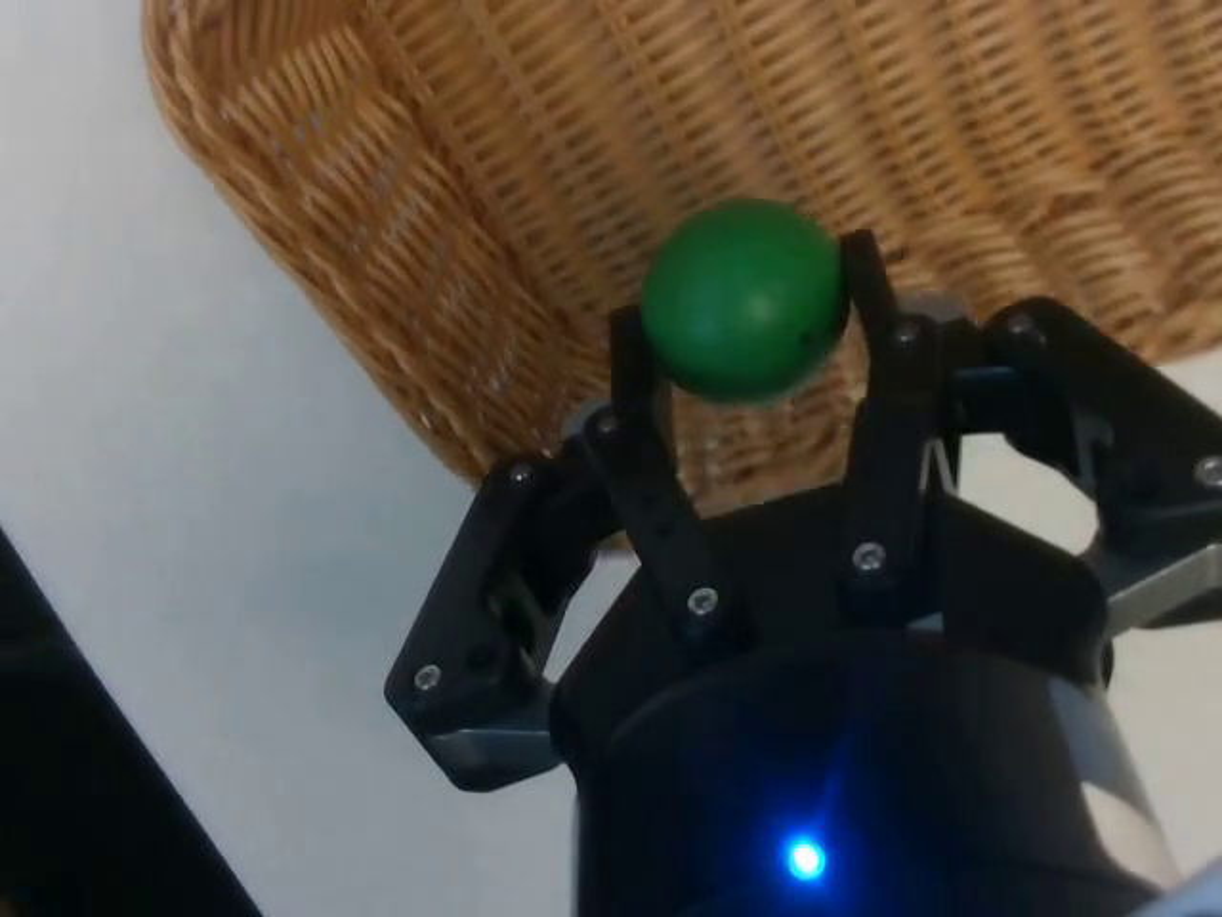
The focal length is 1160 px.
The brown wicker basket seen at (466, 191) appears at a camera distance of 31.6 centimetres.
